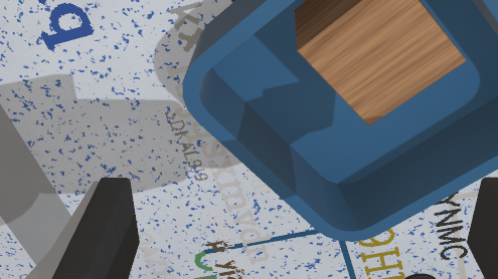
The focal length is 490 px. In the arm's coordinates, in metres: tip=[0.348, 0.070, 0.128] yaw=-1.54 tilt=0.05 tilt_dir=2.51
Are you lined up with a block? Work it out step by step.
Block: pixel (373, 37)
Spot straight below the gripper: (296, 75)
Error right in the image ≈ 0.021 m
Error up in the image ≈ 0.033 m
Image right, in the arm's axes = (cos(yaw), sin(yaw)) = (cos(-1.54), sin(-1.54)) = (0.031, -1.000)
Image up, in the arm's axes = (-sin(yaw), cos(yaw)) = (1.000, 0.031)
Move = error right × image right + error up × image up = 0.021 × (0.031, -1.000) + 0.033 × (1.000, 0.031) = (0.034, -0.020) m
Target = tip + move = (0.348, 0.070) + (0.034, -0.020) = (0.382, 0.050) m
Length of the move = √(0.034² + (-0.020)²) = 0.039 m
Lined up (within 0.02 m)? 0.039 ≥ 0.02, so no
